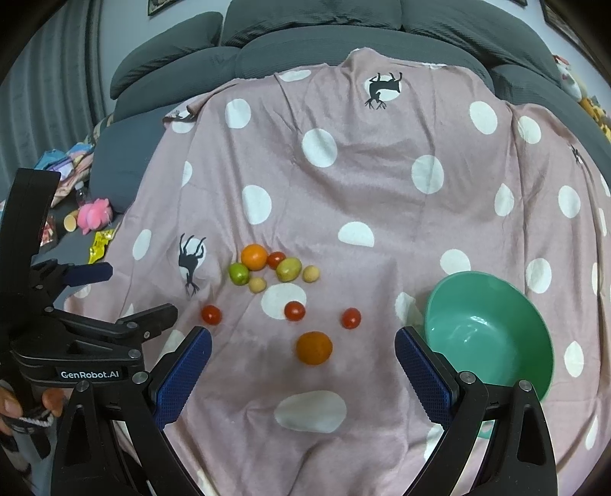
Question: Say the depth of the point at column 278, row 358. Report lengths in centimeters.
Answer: 27.3 cm or so.

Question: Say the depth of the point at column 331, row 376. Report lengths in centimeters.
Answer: 24.7 cm or so.

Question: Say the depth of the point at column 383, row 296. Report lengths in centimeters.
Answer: 31.6 cm or so.

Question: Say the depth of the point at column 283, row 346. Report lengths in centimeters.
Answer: 28.7 cm or so.

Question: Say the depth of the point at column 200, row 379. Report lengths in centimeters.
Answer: 22.1 cm or so.

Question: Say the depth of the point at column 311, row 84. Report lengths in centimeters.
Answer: 35.1 cm or so.

